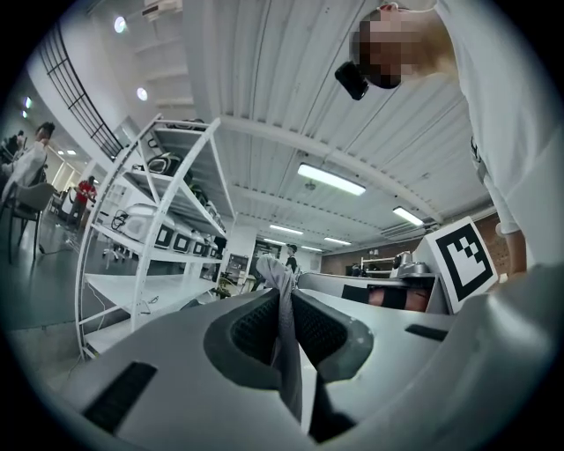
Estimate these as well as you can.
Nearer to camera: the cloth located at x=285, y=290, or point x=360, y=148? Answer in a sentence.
The cloth located at x=285, y=290 is closer to the camera.
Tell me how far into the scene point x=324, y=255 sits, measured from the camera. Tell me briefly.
553 centimeters, roughly.
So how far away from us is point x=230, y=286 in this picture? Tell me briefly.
404 centimeters.
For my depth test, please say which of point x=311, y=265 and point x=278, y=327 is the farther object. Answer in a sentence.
Point x=311, y=265 is more distant.
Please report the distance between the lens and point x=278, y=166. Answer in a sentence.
It's about 244 centimeters away.
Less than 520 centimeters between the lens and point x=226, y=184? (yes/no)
yes
